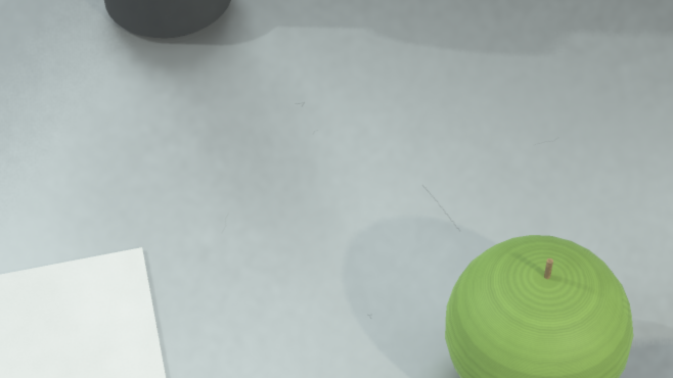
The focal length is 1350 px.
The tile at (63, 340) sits 0.590 metres from the camera.
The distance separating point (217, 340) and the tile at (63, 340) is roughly 0.067 metres.
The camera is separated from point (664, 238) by 0.626 metres.
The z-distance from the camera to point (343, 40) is 0.713 metres.
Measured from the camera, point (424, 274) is 0.614 metres away.
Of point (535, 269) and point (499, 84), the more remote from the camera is point (499, 84).
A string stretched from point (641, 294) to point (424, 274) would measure 0.097 metres.
